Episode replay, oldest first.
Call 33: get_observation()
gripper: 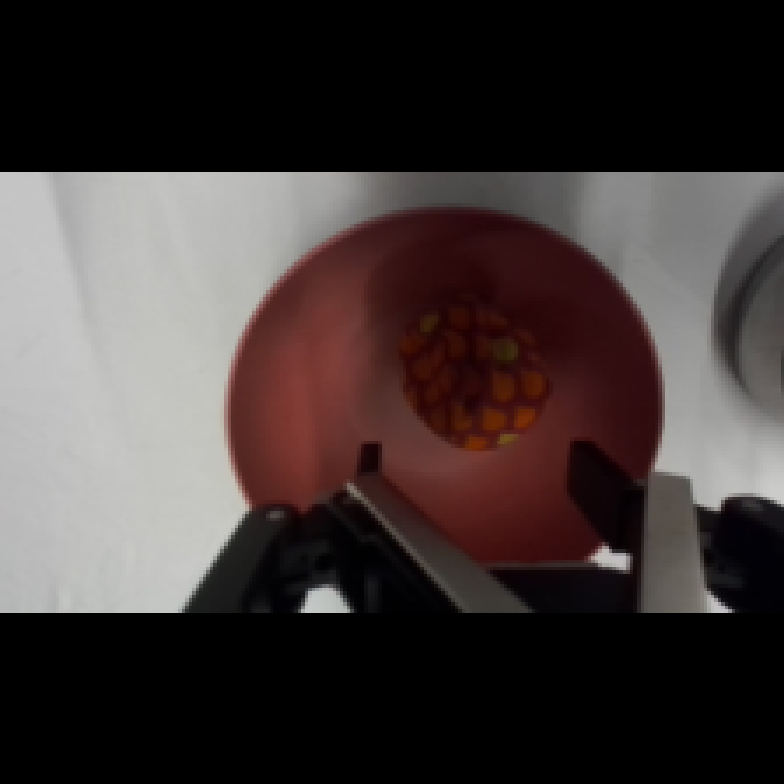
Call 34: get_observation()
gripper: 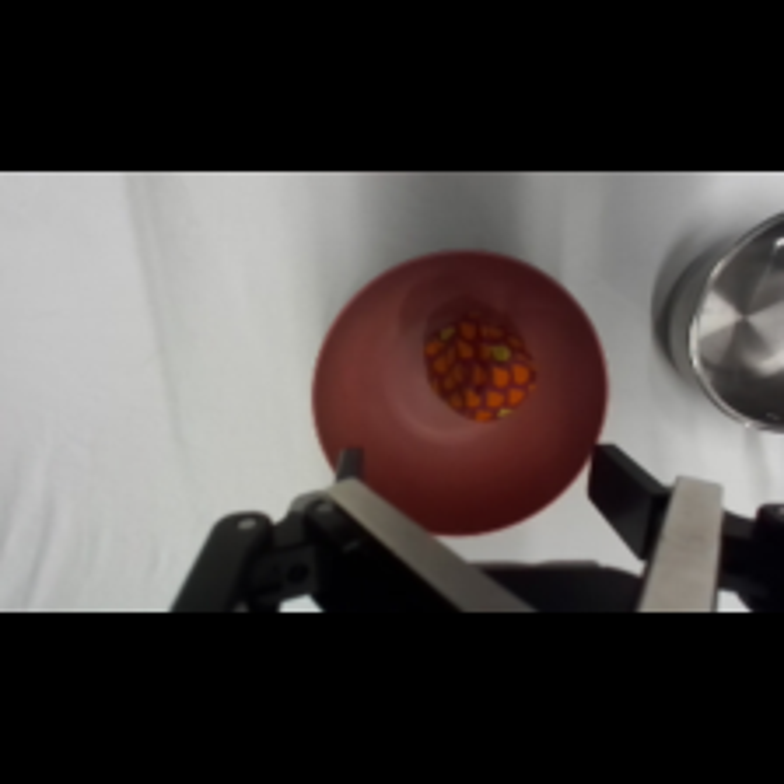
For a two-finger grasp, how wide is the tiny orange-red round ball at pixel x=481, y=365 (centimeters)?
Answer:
6.5
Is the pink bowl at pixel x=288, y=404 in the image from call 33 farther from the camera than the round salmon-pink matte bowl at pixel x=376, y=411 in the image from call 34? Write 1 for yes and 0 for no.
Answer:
0
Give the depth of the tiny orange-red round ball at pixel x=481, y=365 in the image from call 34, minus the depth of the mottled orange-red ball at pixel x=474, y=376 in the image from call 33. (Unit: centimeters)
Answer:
9.0
